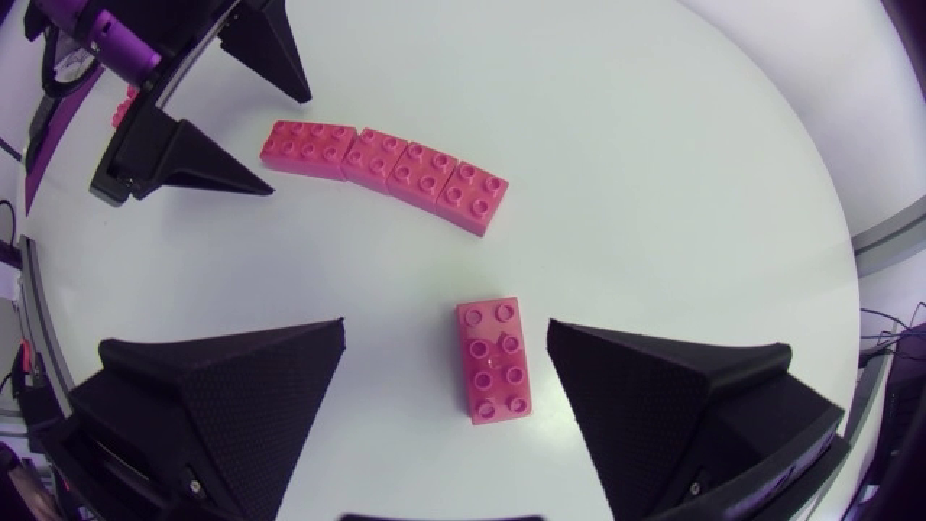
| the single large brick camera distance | 15.3 centimetres |
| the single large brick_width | 3.2 centimetres |
